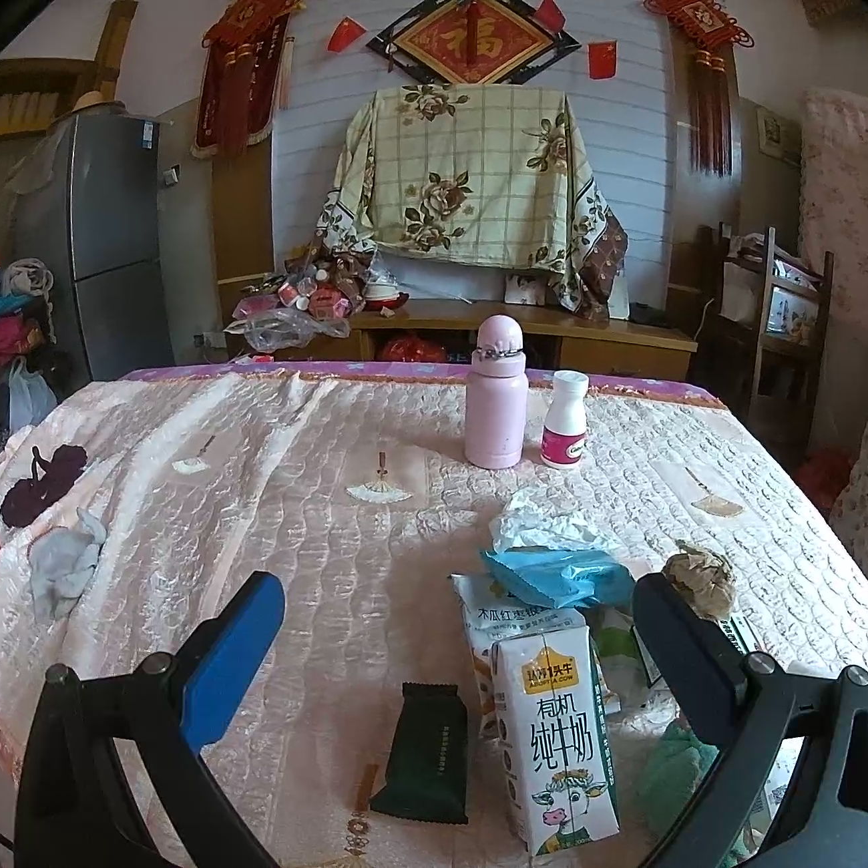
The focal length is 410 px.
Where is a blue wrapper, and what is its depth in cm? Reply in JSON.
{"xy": [556, 574], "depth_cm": 25.4}
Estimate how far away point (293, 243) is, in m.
1.536
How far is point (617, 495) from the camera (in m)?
0.426
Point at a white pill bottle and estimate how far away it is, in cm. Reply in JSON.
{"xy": [564, 420], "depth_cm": 44.3}
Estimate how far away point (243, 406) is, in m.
0.617
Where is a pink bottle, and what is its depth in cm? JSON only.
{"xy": [494, 394], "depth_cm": 42.2}
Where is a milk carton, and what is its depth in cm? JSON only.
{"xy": [556, 735], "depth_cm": 15.4}
